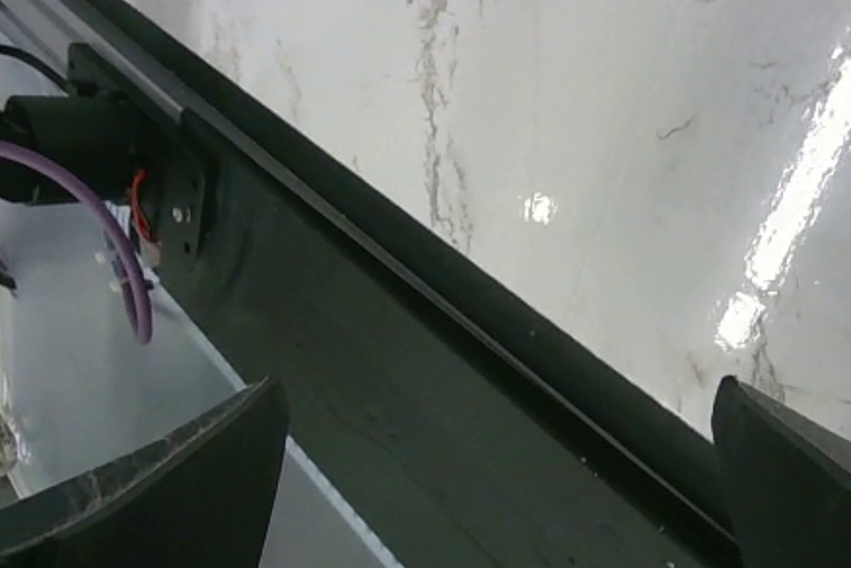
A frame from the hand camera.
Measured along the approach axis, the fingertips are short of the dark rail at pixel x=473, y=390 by 8.4 centimeters.
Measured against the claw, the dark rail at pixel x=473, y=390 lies left.
